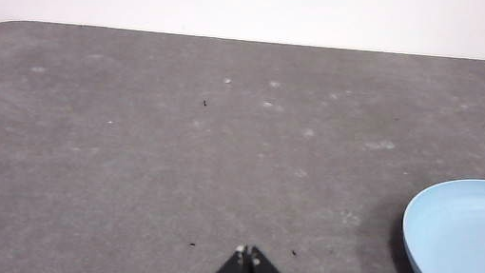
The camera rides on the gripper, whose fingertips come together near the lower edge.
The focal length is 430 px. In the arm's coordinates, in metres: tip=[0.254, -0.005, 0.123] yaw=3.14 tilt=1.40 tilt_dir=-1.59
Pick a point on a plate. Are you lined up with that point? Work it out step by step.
Plate: at (483, 261)
Going straight down, the gripper lands: below the picture
Error right in the picture ≈ 0.187 m
Error up in the picture ≈ 0.144 m
Picture right, in the arm's axes = (cos(yaw), sin(yaw)) = (cos(3.14), sin(3.14)) = (-1.000, 0.002)
Picture up, in the arm's axes = (-sin(yaw), cos(yaw)) = (-0.002, -1.000)
Move = error right × picture right + error up × picture up = 0.187 × (-1.000, 0.002) + 0.144 × (-0.002, -1.000) = (-0.187, -0.144) m
Target = tip + move = (0.254, -0.005) + (-0.187, -0.144) = (0.067, -0.149) m
Distance to move = √((-0.187)² + (-0.144)²) = 0.236 m
Lined up (within 0.02 m)? 0.236 ≥ 0.02, so no
